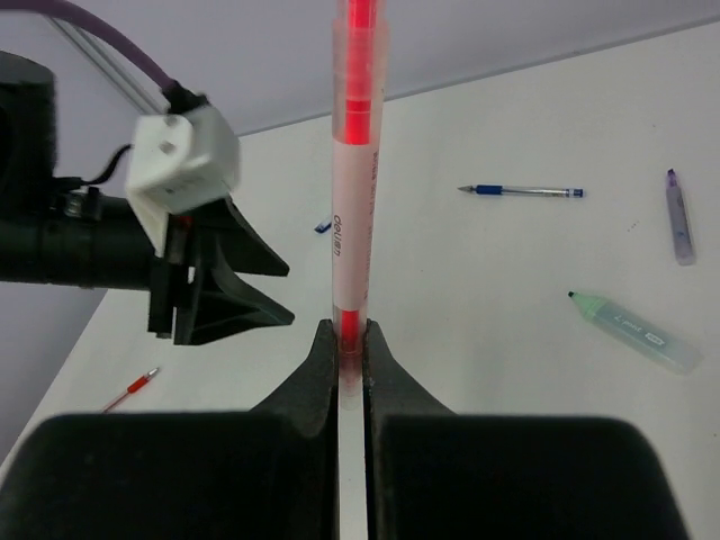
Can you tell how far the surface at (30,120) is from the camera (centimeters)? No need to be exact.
Depth: 21 centimeters.
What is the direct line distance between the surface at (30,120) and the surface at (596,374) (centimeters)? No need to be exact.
It comes to 41 centimeters.
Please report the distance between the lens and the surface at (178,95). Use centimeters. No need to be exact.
Estimated at 22 centimeters.
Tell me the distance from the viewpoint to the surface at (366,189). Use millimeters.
The depth is 95 millimeters.
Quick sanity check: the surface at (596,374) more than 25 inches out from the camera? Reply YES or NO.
NO
